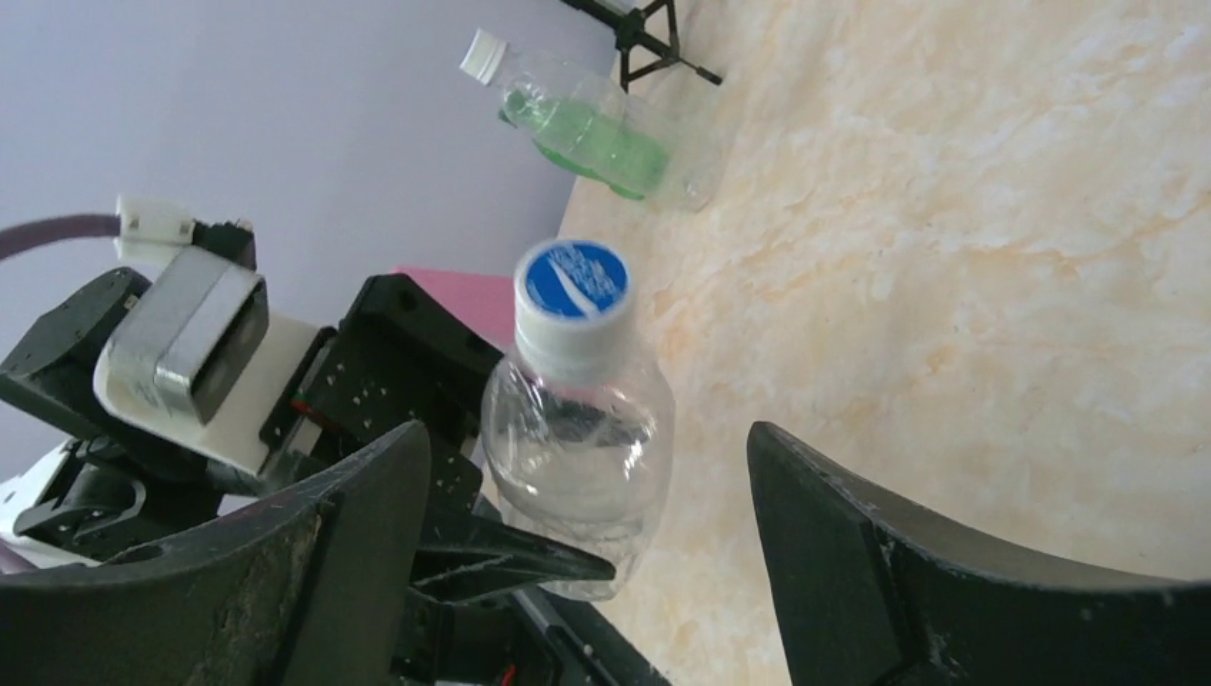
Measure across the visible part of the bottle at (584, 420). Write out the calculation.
Actual size: about 5.9 cm
Edge pixels: (481, 420), (673, 420)
Size in the image = 673 - 481 = 192 px
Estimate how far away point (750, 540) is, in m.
0.342
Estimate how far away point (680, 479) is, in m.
0.416
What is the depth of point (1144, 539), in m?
0.194
